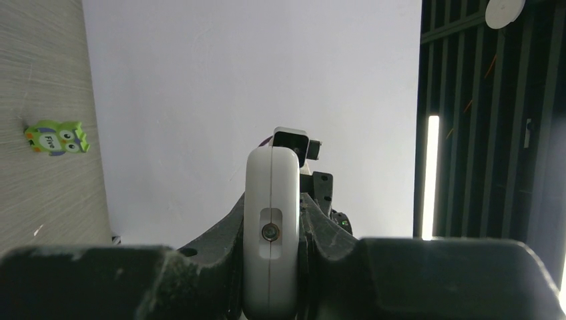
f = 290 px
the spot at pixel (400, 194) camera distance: 3 feet
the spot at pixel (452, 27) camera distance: 7 feet
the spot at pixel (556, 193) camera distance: 5 feet
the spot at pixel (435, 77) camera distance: 8 feet
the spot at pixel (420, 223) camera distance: 9 feet
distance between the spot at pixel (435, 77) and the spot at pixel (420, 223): 4 feet
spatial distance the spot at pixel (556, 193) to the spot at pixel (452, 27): 4 feet
